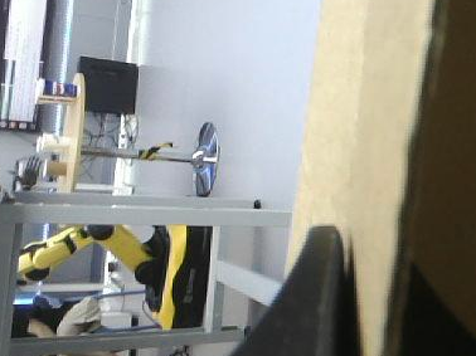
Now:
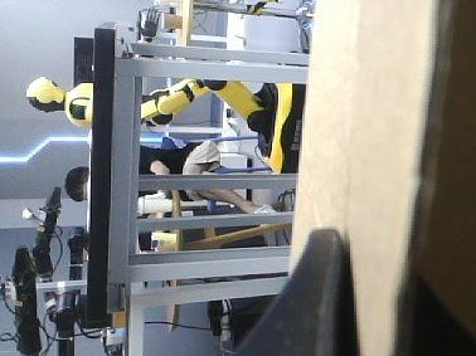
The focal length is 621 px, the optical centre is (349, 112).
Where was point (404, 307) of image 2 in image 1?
on the gripper
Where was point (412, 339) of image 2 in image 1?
on the gripper
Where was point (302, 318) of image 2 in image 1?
on the gripper
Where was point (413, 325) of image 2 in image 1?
on the gripper
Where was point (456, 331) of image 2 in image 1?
on the gripper
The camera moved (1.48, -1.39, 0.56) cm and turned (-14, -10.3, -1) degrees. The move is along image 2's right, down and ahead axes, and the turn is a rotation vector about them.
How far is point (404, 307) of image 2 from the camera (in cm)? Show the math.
In image 1: it moves with the camera, so can't triangulate
Depth: about 8.7 cm
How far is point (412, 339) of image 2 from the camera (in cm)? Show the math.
In image 1: it moves with the camera, so can't triangulate
Depth: about 7.9 cm
